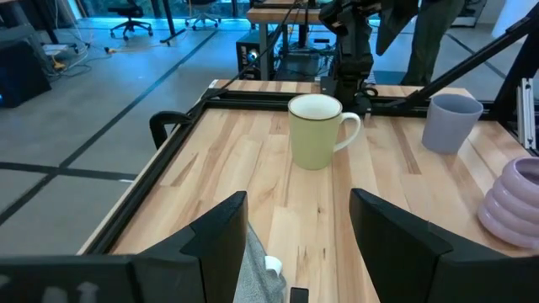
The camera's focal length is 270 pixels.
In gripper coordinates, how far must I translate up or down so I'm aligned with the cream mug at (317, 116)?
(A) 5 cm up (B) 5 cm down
B
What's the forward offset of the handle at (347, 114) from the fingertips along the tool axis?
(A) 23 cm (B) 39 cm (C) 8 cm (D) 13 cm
B
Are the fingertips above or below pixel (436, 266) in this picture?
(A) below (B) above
B
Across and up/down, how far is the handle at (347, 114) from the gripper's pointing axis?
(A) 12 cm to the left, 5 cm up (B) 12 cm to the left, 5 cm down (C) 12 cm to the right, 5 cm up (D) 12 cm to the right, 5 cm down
D
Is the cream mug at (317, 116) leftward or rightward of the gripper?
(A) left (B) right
B
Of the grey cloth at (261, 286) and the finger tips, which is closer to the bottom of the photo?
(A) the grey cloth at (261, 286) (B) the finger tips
A
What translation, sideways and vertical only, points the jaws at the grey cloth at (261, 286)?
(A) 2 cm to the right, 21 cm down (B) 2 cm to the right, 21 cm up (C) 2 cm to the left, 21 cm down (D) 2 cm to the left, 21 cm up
C
